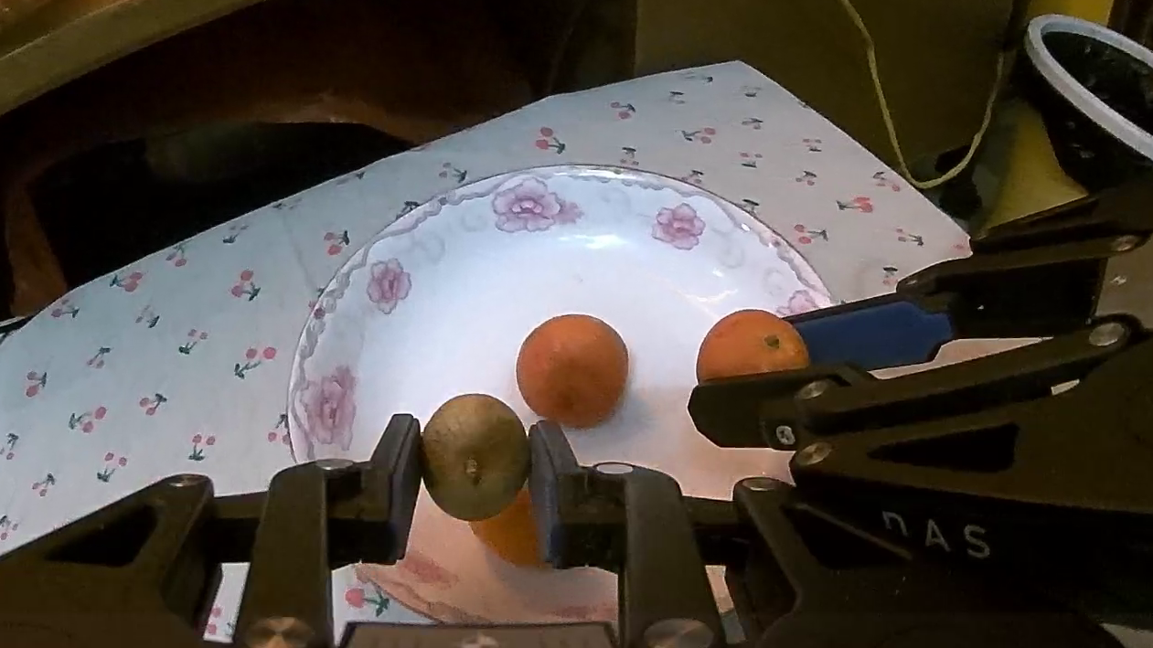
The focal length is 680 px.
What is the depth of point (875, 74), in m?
0.40
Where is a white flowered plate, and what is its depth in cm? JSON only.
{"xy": [428, 315], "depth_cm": 24.9}
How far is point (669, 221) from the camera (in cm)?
25.1
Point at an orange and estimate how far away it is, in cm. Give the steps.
Location: (571, 360)
Edges: (519, 352), (624, 387)
Size in the image = √((624 − 519)² + (387 − 352)²) = 111 px
Physical size ≈ 3.5 cm
Distance from the camera = focal length × physical size ÷ size in the image = 680 × 3.5 ÷ 111 = 21.4 cm
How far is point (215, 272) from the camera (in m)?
0.29
